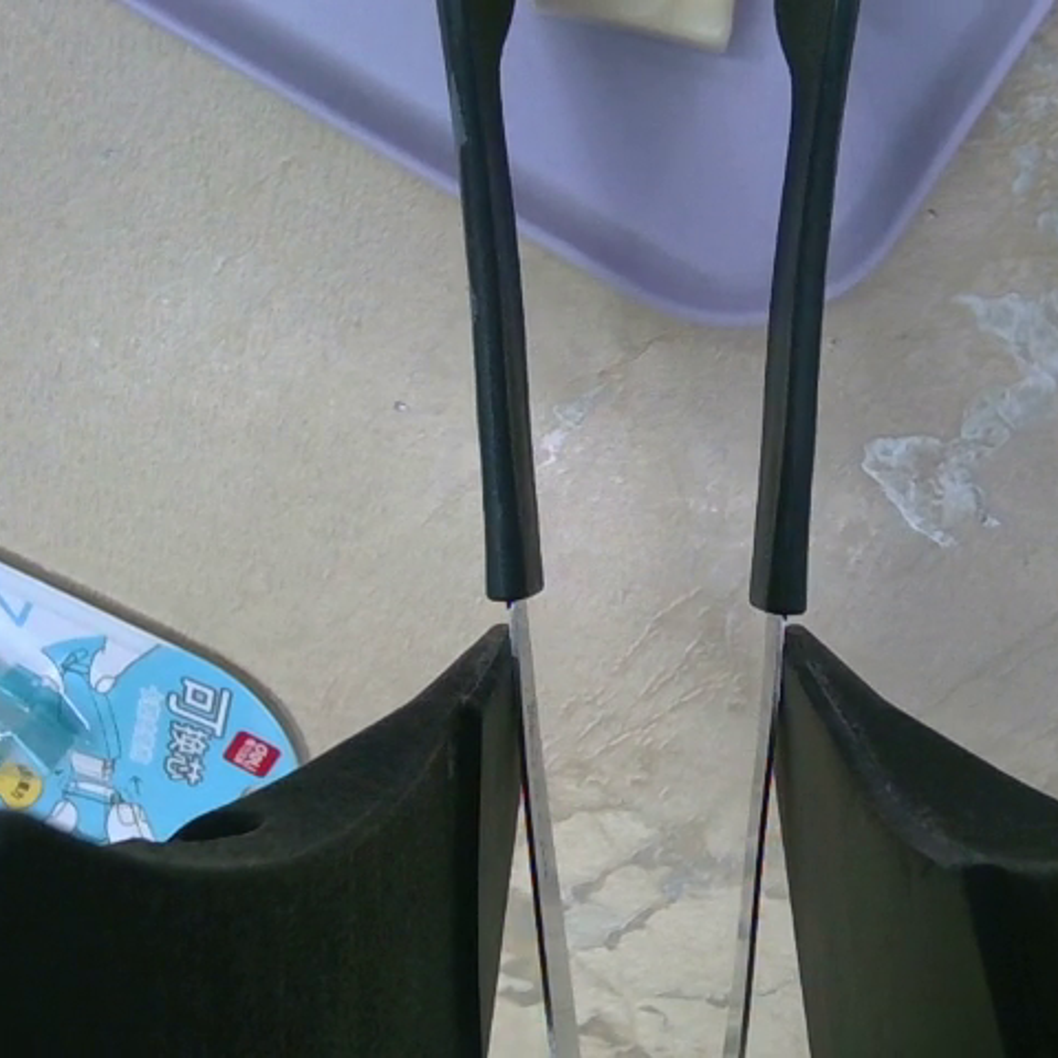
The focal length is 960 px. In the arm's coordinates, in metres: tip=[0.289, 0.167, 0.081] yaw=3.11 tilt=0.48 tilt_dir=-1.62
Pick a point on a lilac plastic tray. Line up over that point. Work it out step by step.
Lilac plastic tray: pixel (644, 120)
Where the gripper would land: (649, 486)
Error right in the picture ≈ 0.000 m
Error up in the picture ≈ 0.075 m
Picture right, in the arm's axes = (cos(yaw), sin(yaw)) = (cos(3.11), sin(3.11)) = (-1.000, 0.032)
Picture up, in the arm's axes = (-sin(yaw), cos(yaw)) = (-0.032, -1.000)
Move = error right * picture right + error up * picture up = 0.000 * (-1.000, 0.032) + 0.075 * (-0.032, -1.000) = (-0.002, -0.075) m
Target = tip + move = (0.289, 0.167) + (-0.002, -0.075) = (0.287, 0.092) m
Distance to move = sqrt((-0.002)^2 + (-0.075)^2) = 0.075 m
Lined up before moving (within 0.02 m)? 0.075 >= 0.02, so no
